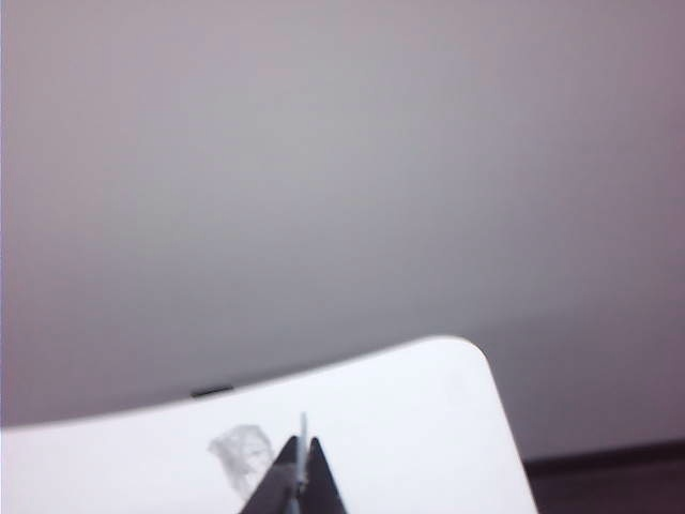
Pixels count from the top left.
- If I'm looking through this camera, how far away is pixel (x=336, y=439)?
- Approximately 43.9 centimetres
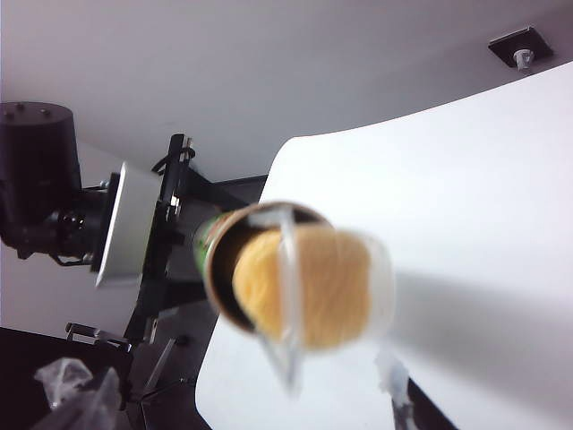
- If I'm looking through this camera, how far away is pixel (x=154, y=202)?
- Approximately 26.0 centimetres
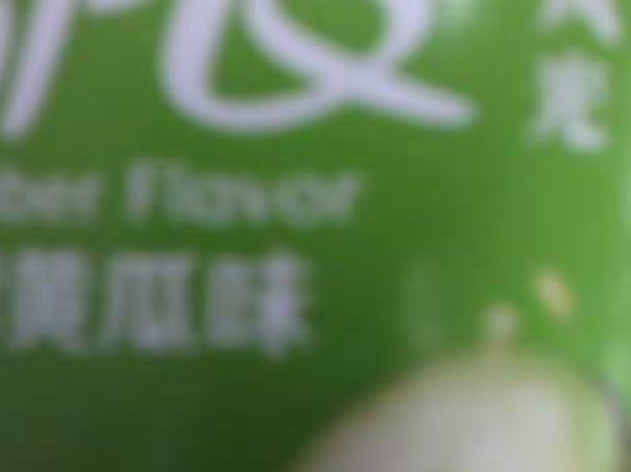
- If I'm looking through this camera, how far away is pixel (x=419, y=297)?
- Approximately 3.9 centimetres
